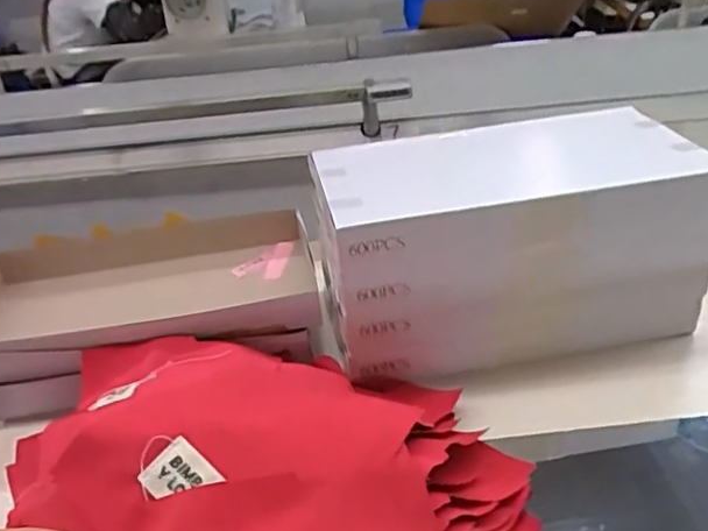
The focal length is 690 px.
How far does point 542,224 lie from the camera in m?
0.524

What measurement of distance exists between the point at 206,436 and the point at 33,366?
21.9 centimetres

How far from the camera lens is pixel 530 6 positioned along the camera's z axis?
6.193ft

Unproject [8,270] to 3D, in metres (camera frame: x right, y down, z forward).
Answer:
(-0.344, 0.005, 0.676)

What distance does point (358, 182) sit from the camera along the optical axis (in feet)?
1.874

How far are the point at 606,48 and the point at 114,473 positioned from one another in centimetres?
124.6

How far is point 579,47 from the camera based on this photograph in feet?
4.434

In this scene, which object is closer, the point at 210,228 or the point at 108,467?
the point at 108,467

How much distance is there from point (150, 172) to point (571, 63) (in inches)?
31.21

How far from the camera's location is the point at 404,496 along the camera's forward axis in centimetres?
40.2

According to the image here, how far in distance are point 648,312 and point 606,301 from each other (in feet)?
0.137

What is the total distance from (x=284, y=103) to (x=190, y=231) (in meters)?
0.436

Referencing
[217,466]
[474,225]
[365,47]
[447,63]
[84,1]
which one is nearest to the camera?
[217,466]

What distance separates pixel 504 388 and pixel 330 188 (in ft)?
0.714

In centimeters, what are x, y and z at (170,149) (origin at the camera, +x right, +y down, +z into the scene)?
(-29.8, -18.8, 111.3)

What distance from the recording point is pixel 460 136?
0.623 metres

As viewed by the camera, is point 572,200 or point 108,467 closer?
point 108,467

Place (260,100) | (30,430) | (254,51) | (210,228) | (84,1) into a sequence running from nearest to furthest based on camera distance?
(30,430)
(210,228)
(260,100)
(254,51)
(84,1)

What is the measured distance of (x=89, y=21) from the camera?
1880mm

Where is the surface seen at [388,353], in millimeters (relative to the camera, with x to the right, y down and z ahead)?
(28, 72, 571)

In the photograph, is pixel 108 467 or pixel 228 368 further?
pixel 228 368

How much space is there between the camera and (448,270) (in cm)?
53.1

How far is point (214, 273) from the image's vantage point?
692mm
